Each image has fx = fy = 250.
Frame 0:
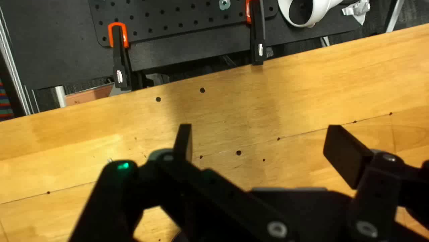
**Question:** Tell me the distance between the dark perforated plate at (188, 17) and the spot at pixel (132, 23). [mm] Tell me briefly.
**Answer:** Straight line: 98 millimeters.

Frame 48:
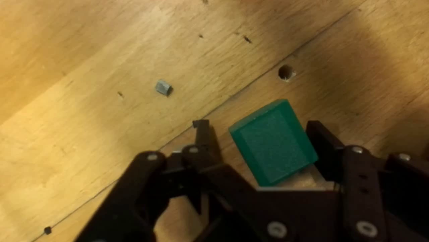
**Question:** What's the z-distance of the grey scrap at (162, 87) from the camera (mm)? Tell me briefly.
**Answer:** The grey scrap at (162, 87) sits about 166 millimeters away.

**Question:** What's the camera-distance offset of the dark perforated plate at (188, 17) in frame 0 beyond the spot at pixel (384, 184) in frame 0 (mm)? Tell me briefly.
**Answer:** The gap is 342 millimeters.

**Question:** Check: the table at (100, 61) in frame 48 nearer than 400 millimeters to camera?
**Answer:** Yes.

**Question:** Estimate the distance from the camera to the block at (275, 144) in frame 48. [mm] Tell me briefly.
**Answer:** Maybe 134 millimeters.

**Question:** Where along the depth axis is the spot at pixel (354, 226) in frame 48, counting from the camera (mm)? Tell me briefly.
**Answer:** 70 millimeters.

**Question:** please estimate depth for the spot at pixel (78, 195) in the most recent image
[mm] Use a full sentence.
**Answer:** The spot at pixel (78, 195) in the most recent image sits about 172 millimeters away.

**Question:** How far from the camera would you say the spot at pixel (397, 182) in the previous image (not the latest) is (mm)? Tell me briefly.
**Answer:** Around 93 millimeters.

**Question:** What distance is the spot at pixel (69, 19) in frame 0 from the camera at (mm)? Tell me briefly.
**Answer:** It's roughly 435 millimeters from the lens.

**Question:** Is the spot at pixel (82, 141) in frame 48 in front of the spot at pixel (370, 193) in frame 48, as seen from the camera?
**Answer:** No.

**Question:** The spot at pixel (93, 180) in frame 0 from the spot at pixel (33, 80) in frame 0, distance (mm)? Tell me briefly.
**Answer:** Roughly 208 millimeters.

